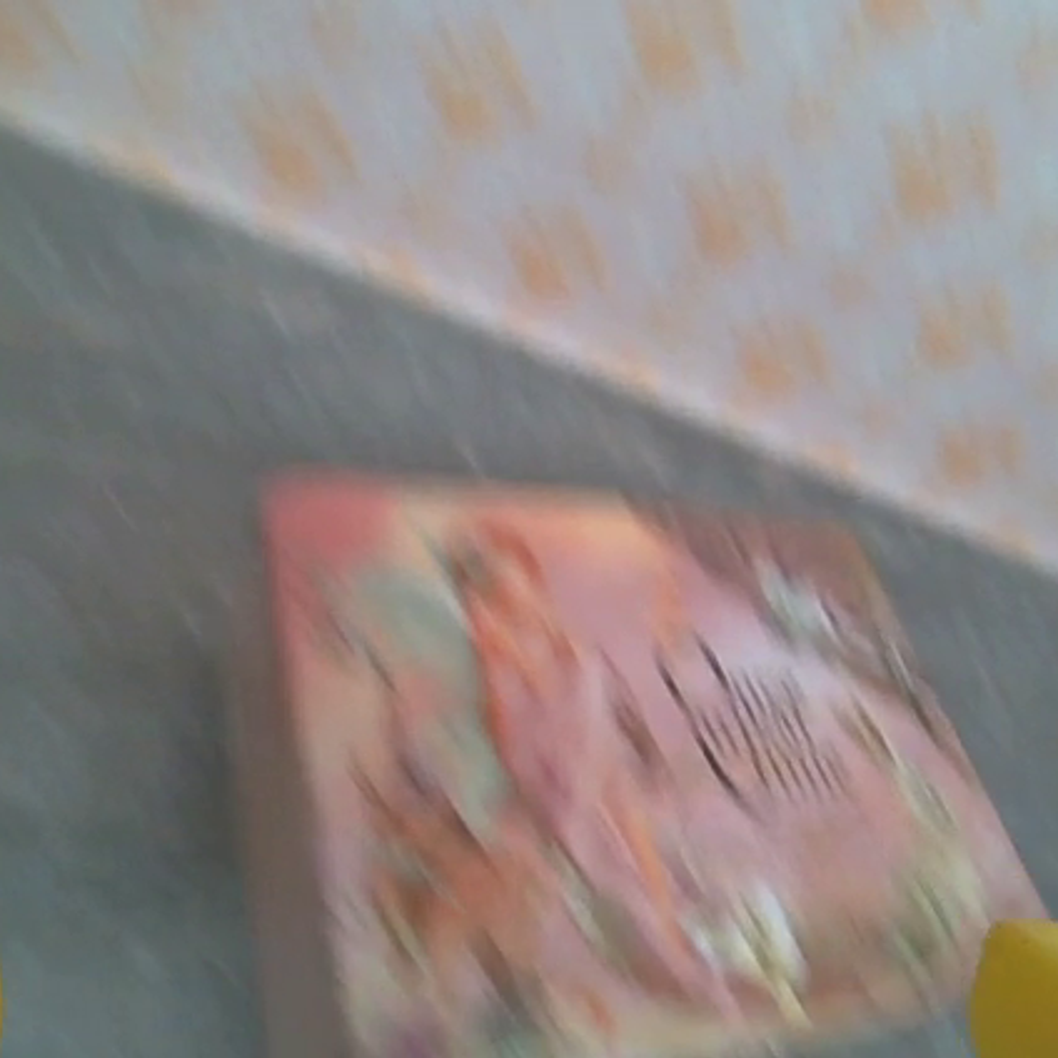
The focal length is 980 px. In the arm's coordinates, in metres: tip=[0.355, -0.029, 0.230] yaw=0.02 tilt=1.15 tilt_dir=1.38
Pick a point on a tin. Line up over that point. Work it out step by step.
Tin: pixel (607, 774)
Where the gripper would land: below the image
Offset right in the image ≈ 0.100 m
Offset up in the image ≈ 0.103 m
Image right, in the arm's axes = (cos(yaw), sin(yaw)) = (cos(0.02), sin(0.02)) = (1.000, 0.020)
Image up, in the arm's axes = (-sin(yaw), cos(yaw)) = (-0.020, 1.000)
Move = offset right × image right + offset up × image up = 0.100 × (1.000, 0.020) + 0.103 × (-0.020, 1.000) = (0.098, 0.105) m
Goal = tip + move = (0.355, -0.029) + (0.098, 0.105) = (0.453, 0.076) m
Distance to move = √(0.098² + 0.105²) = 0.144 m
Lined up to begin with (within 0.02 m)? 0.144 ≥ 0.02, so no
